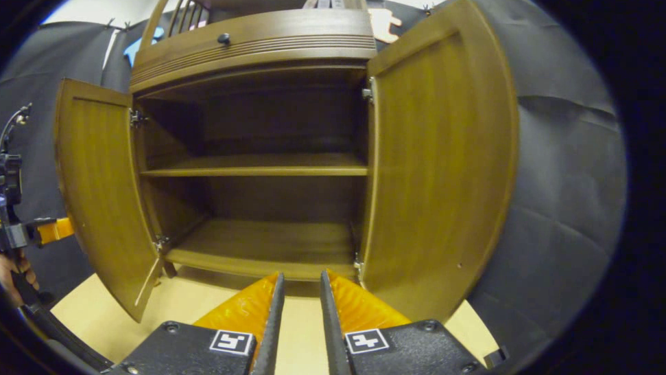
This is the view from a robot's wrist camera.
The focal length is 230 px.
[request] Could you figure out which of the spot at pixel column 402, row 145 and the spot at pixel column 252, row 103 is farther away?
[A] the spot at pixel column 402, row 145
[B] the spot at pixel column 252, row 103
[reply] [B]
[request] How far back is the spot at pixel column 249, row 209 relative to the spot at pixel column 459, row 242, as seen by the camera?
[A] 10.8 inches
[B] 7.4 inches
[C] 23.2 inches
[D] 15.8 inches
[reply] [C]
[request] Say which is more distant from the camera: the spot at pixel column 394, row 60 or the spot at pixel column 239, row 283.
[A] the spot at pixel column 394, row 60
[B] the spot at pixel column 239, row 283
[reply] [B]
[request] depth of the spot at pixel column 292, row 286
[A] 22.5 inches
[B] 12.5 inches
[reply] [A]
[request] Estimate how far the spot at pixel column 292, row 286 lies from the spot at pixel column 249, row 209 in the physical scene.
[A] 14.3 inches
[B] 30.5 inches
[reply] [A]
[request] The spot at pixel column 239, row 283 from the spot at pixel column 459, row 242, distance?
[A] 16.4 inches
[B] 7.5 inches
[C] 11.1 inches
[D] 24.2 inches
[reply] [D]
